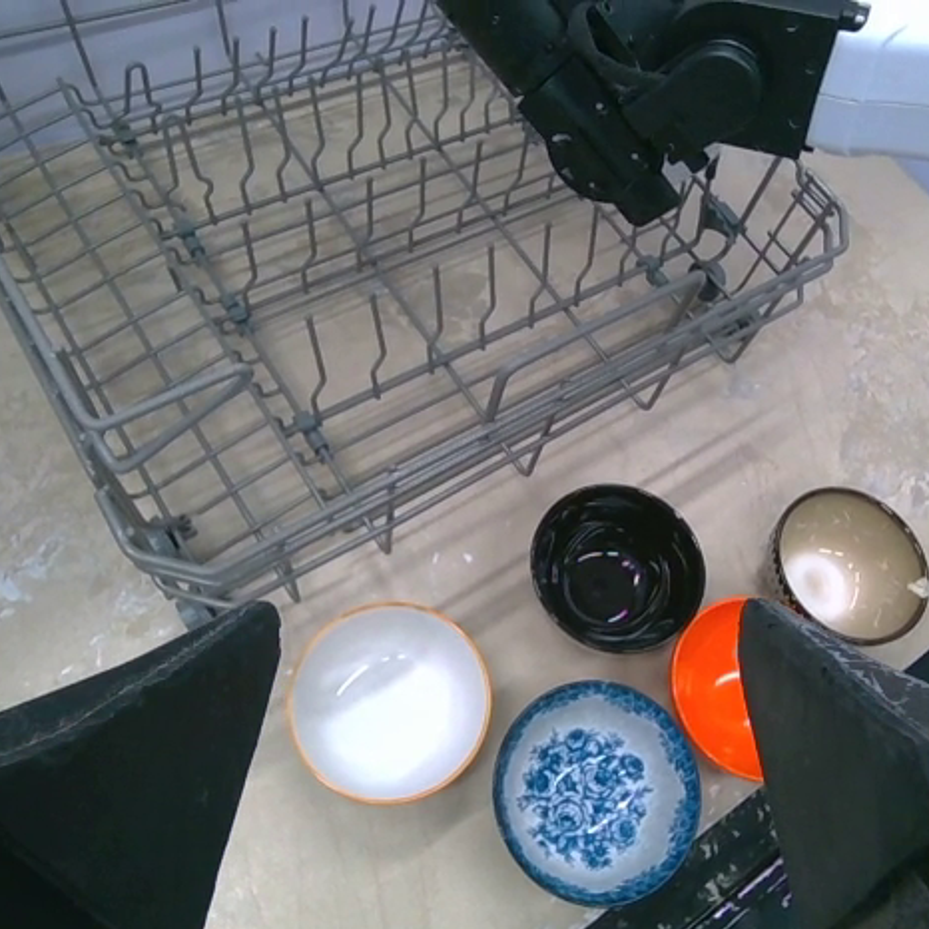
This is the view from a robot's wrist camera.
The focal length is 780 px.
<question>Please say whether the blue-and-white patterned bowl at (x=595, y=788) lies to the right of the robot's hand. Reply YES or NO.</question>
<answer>YES.</answer>
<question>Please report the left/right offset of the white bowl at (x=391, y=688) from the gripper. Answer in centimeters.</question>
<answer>8.8 centimeters to the left.</answer>
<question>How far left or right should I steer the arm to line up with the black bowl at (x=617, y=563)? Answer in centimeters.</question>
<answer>5.6 centimeters to the right.</answer>
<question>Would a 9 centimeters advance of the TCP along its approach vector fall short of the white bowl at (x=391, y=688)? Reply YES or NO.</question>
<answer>YES.</answer>
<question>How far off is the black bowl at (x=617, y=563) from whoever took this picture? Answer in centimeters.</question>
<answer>53.4 centimeters.</answer>
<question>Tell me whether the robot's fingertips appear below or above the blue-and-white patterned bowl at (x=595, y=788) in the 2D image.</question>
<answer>Above.</answer>
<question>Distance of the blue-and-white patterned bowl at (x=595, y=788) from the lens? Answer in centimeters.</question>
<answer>47.6 centimeters.</answer>
